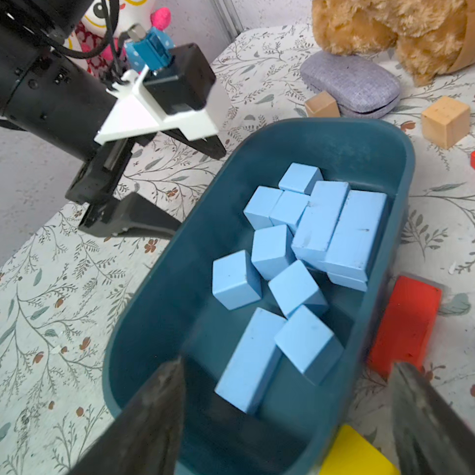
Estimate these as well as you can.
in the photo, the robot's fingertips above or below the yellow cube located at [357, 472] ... above
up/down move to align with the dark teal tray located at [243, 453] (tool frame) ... 134 mm down
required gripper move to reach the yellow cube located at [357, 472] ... 35 mm right / 103 mm down / 28 mm forward
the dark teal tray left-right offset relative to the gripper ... 28 mm left
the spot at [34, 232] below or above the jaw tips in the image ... above
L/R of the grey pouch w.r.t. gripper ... right
